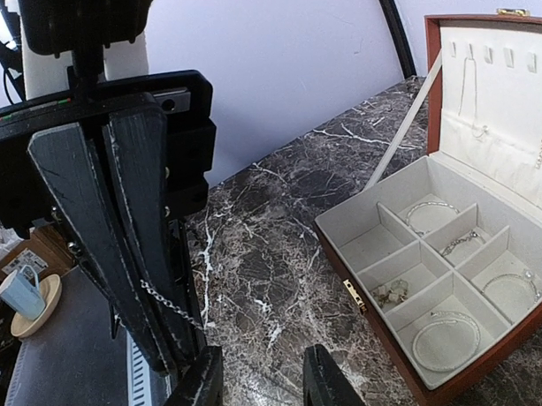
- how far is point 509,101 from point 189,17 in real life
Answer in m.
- 0.608 m
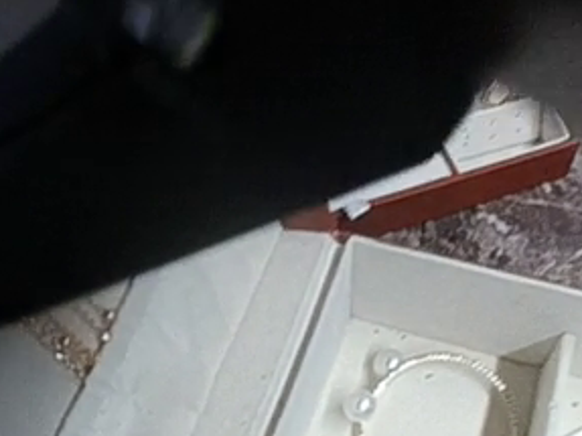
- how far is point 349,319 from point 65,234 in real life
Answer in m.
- 0.230 m
